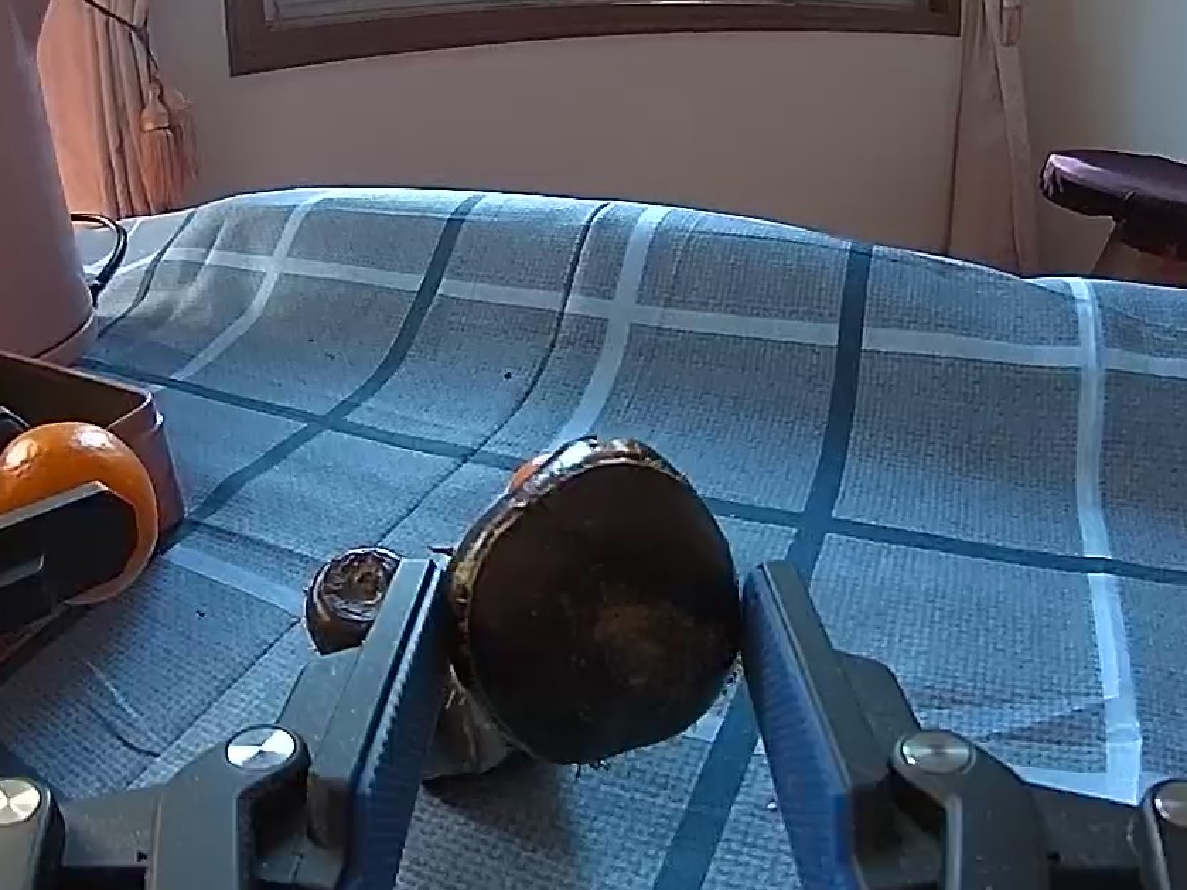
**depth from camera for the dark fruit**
about 10.8 centimetres

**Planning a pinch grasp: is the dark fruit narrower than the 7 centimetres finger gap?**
yep

